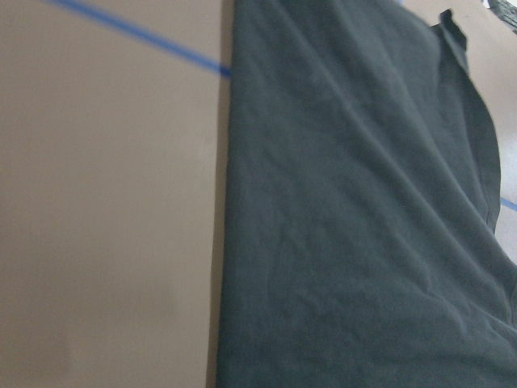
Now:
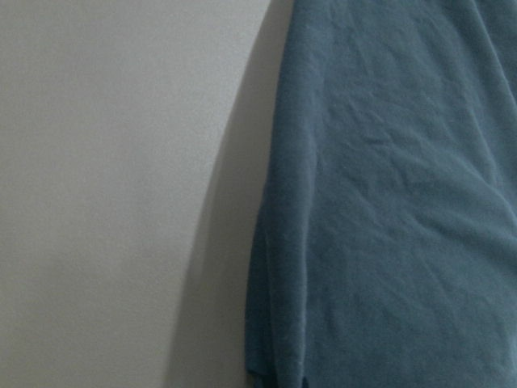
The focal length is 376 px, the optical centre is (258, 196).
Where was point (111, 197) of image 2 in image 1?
out of view
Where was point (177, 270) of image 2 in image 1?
out of view
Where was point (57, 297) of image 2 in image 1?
out of view
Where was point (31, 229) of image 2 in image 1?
out of view
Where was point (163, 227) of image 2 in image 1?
out of view
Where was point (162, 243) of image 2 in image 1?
out of view
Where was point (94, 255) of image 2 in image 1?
out of view
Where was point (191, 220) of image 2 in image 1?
out of view
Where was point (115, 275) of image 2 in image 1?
out of view
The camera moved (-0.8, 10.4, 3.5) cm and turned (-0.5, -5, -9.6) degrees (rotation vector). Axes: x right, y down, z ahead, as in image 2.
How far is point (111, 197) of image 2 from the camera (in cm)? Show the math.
In image 1: out of view, so can't triangulate
Depth ≈ 14.3 cm
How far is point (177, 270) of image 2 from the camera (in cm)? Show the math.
In image 1: out of view, so can't triangulate
Depth ≈ 15.3 cm
